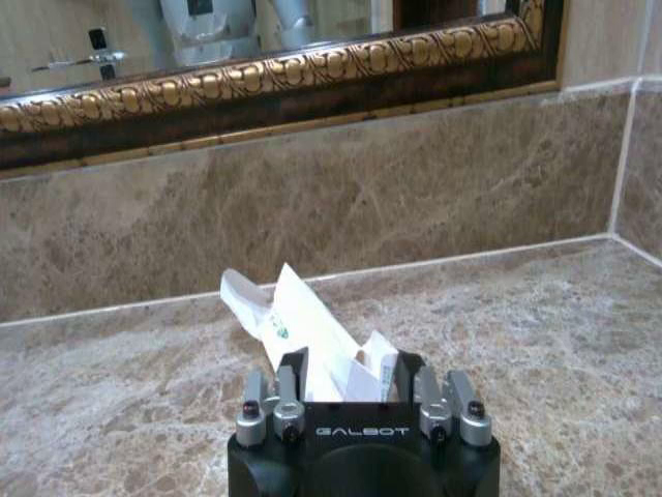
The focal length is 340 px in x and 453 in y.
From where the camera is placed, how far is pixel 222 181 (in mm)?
353

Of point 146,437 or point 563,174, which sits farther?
point 563,174

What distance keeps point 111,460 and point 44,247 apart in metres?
0.245

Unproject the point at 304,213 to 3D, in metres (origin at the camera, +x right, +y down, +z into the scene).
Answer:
(-0.031, -0.035, 0.363)

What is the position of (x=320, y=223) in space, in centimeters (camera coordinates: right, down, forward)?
(-1.4, -2.7, 36.6)

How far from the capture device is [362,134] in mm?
341

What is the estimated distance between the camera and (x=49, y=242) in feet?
1.208

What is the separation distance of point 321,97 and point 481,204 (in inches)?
7.54

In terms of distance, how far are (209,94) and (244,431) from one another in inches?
10.71

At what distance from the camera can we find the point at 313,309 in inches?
10.94

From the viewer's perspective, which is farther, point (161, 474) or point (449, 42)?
point (449, 42)

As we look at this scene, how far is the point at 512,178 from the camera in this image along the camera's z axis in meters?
0.357

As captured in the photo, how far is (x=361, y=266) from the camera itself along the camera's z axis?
1.251 ft

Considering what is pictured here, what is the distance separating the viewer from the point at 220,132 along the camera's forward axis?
339 mm

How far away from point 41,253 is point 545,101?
21.73 inches

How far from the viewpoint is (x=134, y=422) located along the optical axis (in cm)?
25.2
